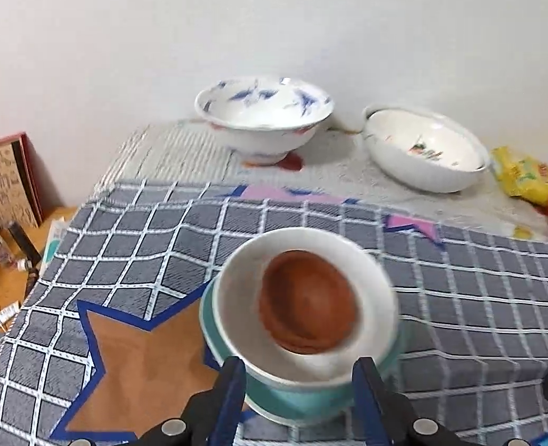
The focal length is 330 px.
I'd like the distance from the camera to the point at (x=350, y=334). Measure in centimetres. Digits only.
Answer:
20.9
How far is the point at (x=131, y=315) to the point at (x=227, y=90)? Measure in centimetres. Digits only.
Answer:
35.3
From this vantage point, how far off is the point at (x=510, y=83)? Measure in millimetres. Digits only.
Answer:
432
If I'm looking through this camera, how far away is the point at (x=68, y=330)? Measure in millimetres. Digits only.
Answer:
229
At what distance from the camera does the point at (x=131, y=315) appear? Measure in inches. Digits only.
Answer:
9.5
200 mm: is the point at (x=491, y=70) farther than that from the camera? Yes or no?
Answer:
yes
